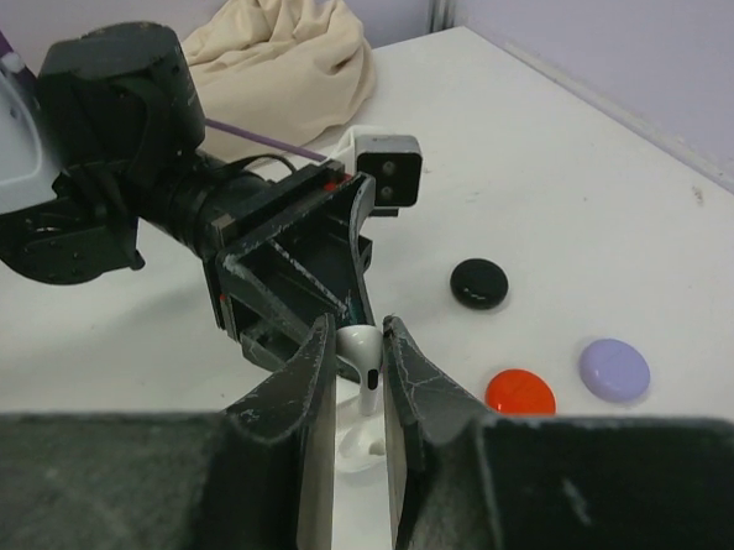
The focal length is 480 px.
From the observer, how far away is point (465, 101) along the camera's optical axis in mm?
612

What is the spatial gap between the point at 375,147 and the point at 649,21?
435 millimetres

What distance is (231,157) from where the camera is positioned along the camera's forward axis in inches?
19.93

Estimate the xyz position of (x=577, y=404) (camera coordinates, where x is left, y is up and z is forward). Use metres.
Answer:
(-0.155, -0.096, 0.354)

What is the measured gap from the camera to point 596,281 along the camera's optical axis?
1.406 feet

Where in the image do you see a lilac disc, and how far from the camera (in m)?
(615, 370), 0.353 m

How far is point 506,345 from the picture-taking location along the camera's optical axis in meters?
0.385

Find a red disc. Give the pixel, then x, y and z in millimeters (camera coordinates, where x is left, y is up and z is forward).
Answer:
[520,392], at (-109, -83, 340)

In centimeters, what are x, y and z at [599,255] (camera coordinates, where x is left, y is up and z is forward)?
(-21.8, 1.9, 44.9)

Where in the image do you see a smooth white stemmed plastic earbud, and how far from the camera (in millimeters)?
(366, 359), 144 millimeters

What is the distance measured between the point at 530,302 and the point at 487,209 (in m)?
0.117

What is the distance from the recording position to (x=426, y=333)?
0.391 m

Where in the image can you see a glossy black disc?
(480, 283)

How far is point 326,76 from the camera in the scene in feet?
1.679

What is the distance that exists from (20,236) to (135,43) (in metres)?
0.118

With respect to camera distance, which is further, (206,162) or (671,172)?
(671,172)

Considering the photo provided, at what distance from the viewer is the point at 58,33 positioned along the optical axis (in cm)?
54.4

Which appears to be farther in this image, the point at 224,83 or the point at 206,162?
the point at 224,83

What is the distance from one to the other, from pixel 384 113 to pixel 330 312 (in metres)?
0.441

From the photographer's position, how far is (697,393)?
1.185 feet

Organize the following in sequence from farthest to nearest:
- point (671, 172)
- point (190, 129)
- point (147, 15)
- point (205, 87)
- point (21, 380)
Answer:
point (147, 15) → point (671, 172) → point (205, 87) → point (21, 380) → point (190, 129)
